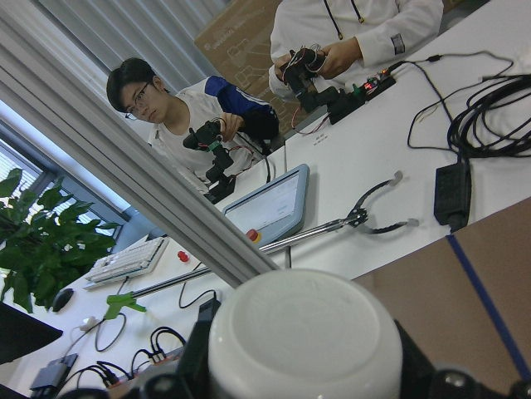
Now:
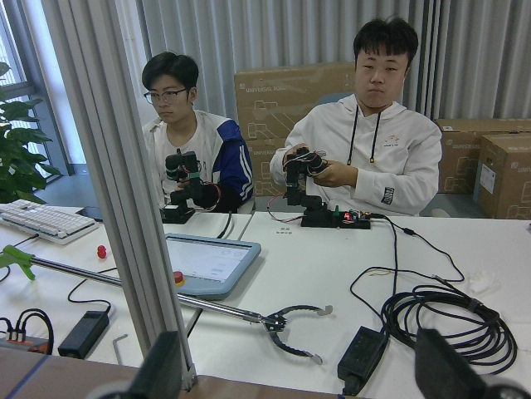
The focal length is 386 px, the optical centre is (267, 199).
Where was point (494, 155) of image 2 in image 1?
hidden
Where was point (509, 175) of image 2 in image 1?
hidden
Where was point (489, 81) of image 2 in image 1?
out of view
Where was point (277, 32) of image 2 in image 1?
out of view
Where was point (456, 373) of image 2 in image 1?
on the gripper
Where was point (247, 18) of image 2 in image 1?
out of view
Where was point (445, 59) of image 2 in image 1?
out of view
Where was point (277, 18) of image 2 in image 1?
out of view
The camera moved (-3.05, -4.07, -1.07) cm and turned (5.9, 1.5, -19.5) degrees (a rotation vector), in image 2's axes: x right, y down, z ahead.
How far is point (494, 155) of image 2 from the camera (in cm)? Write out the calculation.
Match in image 1: hidden, so can't triangulate
Depth by eye ≈ 241.4 cm
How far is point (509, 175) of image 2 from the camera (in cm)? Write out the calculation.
Match in image 1: hidden, so can't triangulate
Depth by eye ≈ 230.6 cm
